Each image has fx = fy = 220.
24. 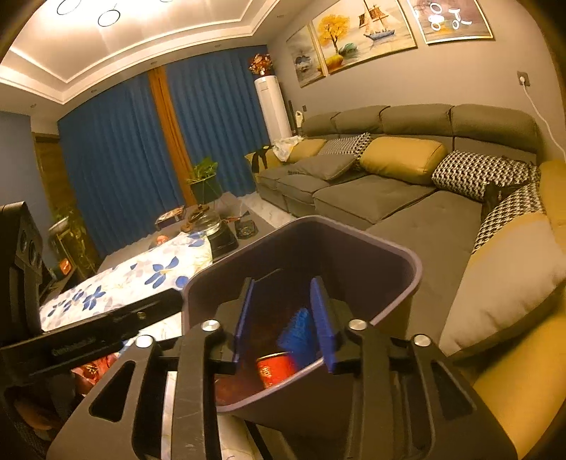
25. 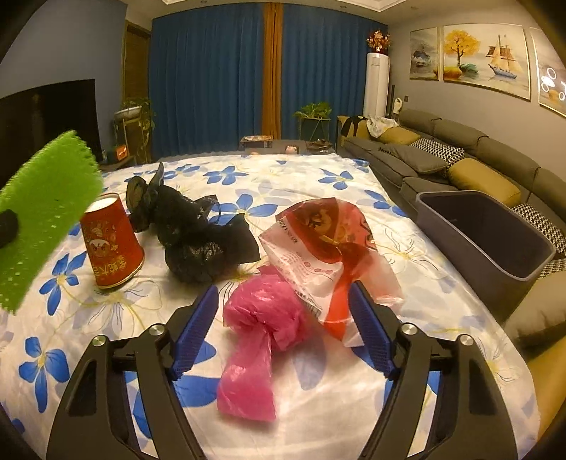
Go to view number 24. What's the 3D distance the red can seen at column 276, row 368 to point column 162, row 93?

about 3.477 m

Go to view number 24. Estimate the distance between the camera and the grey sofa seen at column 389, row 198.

about 1.084 m

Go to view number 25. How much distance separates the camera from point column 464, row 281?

about 0.196 m

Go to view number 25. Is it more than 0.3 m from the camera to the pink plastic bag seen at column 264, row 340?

nope

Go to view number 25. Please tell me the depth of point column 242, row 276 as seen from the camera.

about 0.206 m

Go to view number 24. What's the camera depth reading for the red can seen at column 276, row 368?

about 0.248 m

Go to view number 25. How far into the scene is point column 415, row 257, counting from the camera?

about 0.242 m

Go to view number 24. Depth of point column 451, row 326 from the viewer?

about 0.298 m

